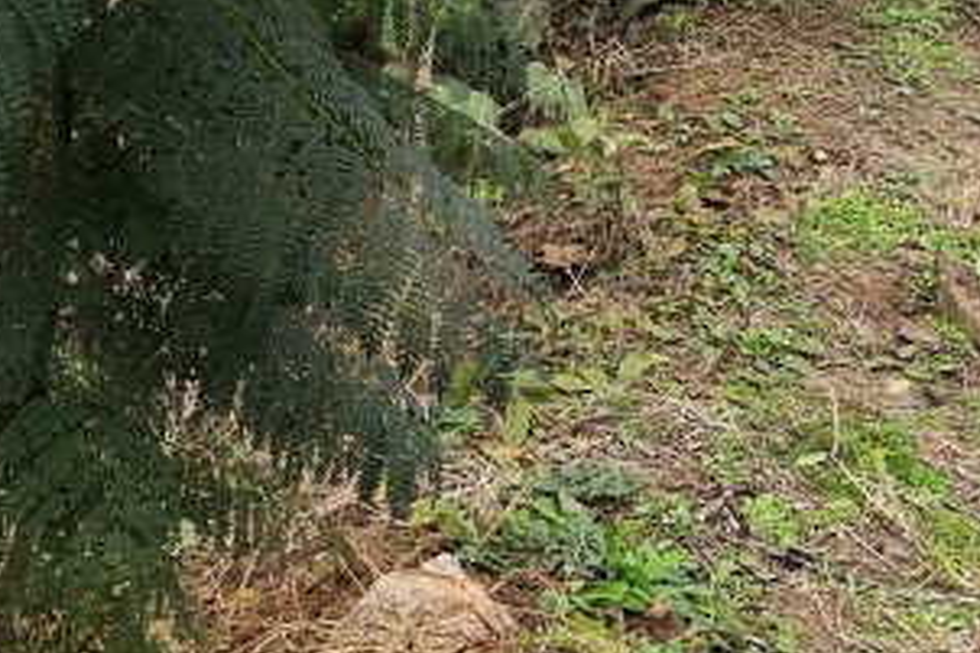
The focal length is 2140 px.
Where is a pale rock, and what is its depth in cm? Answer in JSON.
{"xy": [429, 615], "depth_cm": 202.2}
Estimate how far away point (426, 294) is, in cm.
140.4
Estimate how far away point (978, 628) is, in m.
2.14
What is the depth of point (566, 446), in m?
2.40
